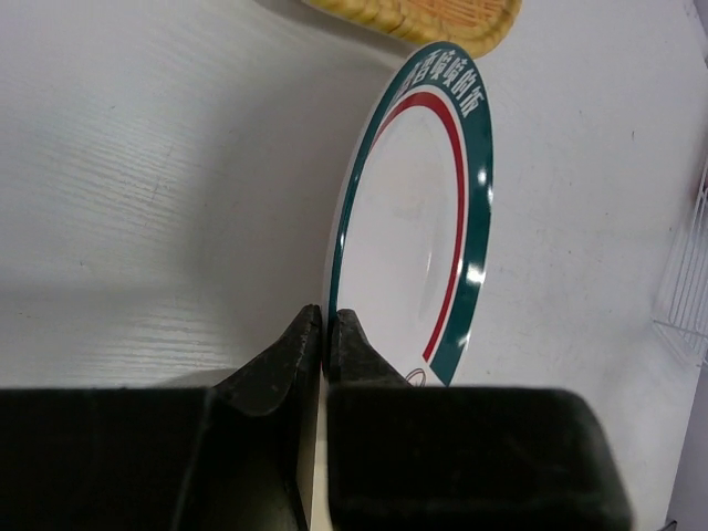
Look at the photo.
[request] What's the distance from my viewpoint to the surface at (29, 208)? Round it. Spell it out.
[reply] fourteen centimetres
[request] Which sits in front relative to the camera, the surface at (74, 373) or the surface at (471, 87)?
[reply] the surface at (74, 373)
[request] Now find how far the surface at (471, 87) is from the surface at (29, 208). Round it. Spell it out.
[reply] twenty centimetres
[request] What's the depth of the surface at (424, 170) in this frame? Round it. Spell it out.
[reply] twenty-four centimetres
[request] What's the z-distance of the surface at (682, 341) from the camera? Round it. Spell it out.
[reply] seventy-one centimetres
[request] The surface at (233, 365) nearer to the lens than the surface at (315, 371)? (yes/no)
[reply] no
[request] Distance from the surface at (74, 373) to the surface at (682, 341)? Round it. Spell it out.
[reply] eighty-six centimetres
